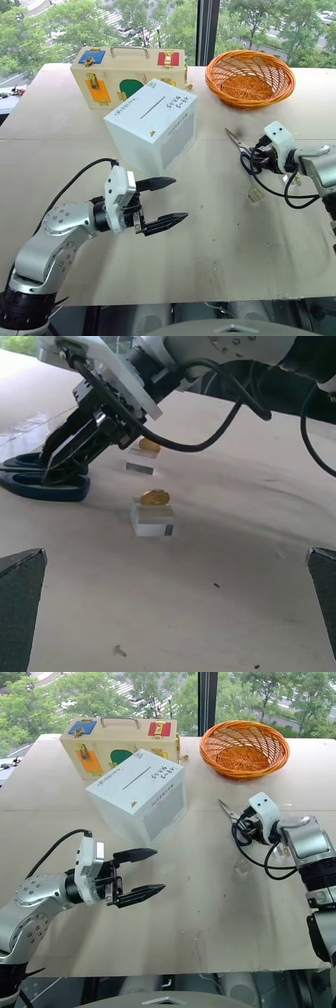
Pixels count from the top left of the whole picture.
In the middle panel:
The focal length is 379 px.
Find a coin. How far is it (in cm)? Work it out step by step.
Pixel: (155, 497)
Edges: (140, 497), (169, 497)
Size in pixels = 169 - 140 = 29 px
True size ≈ 2.2 cm
Depth = focal length * true size / size in pixels = 379 * 2.2 / 29 = 28.8 cm
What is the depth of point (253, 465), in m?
0.432
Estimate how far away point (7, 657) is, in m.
0.074
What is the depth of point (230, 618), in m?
0.224
